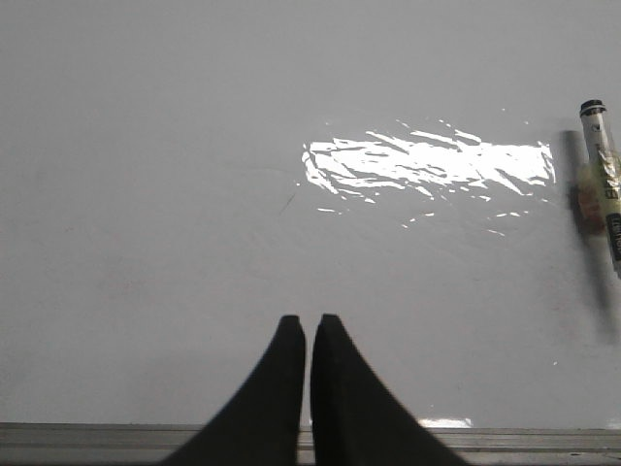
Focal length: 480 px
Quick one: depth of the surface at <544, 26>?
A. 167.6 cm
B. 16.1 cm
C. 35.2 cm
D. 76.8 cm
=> C.
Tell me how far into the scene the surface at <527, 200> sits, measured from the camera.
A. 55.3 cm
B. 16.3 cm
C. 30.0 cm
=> C.
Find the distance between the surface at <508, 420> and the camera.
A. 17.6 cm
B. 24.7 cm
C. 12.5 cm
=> B.
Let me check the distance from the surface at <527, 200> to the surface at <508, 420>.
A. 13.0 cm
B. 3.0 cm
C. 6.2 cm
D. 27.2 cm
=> A.
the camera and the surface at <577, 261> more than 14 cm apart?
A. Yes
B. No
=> A.
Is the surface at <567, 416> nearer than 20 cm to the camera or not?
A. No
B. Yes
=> A.
